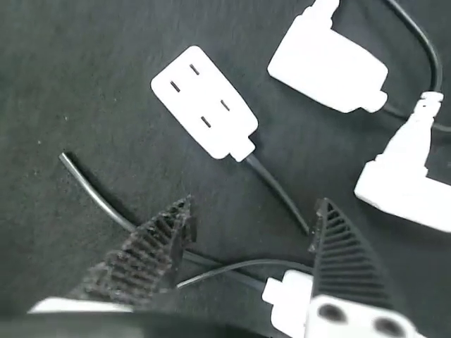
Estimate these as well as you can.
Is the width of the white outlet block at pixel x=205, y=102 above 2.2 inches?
Nope
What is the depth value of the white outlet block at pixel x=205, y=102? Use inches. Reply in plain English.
The camera sees the white outlet block at pixel x=205, y=102 at a depth of 5.8 inches.
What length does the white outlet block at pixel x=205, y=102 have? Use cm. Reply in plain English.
Along its longest axis, the white outlet block at pixel x=205, y=102 measures 5.6 centimetres.
